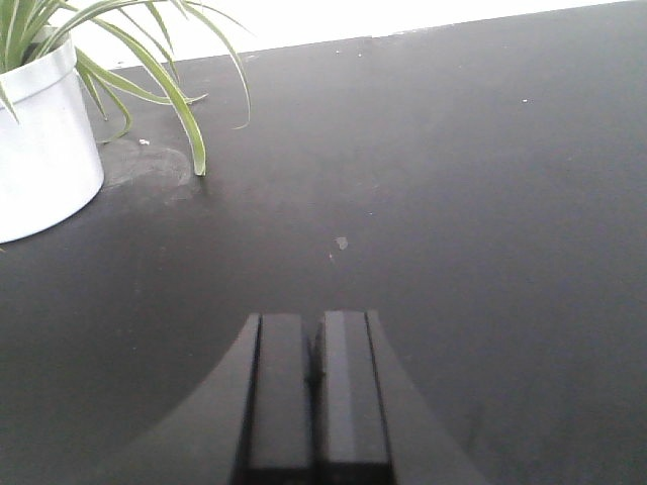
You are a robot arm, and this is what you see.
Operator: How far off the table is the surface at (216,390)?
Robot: ~15.0 centimetres
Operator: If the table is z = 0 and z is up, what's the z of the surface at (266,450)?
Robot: ~14.8 centimetres
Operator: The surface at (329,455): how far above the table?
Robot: ~14.9 centimetres
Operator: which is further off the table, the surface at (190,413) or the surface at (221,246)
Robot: the surface at (190,413)
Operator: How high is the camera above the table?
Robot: ~22.2 centimetres
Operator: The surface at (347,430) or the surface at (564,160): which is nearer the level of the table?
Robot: the surface at (564,160)
